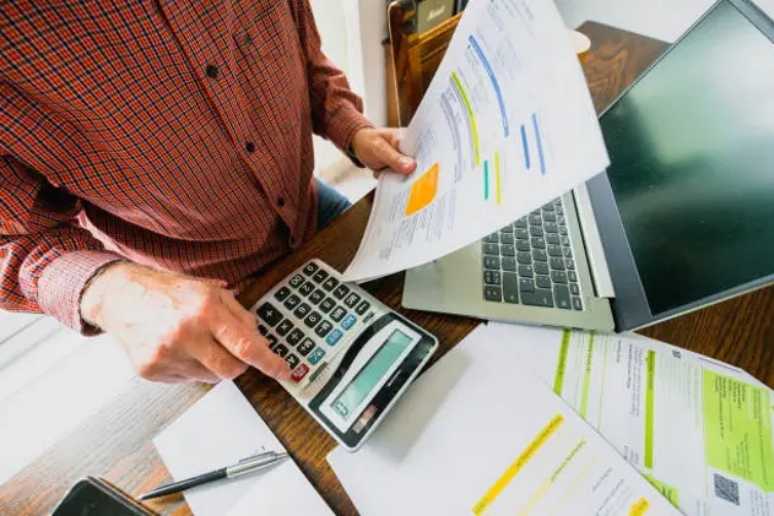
Prompt: Is the pen's width under 20 mm? (Y/N)
Response: Y

Prompt: The pen — real length? Answer in a sentence.
Response: The estimated length of the pen is 135 mm.

Prompt: Camera-to-pen range? Answer in a sentence.
Response: From the lens, the pen is about 379 mm away.

Prompt: I need the width of the calculator. Answer in a sentence.
Response: Width-wise, the calculator comes in at 128 mm.

Prompt: depth of the calculator
Answer in a sentence.
Response: In this image, the depth of the calculator is roughly 428 mm.

